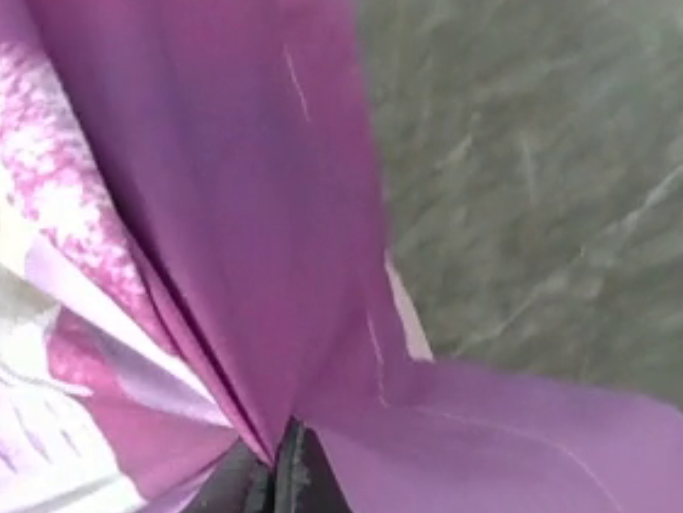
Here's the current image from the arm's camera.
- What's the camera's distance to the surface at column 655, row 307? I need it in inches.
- 13.7 in
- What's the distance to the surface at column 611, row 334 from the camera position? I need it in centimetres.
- 35.1 cm
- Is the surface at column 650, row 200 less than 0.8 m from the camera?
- yep
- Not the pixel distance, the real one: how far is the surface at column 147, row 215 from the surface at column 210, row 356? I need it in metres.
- 0.024 m
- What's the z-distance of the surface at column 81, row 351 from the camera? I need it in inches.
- 6.2 in
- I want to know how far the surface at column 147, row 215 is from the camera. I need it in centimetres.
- 14.8 cm
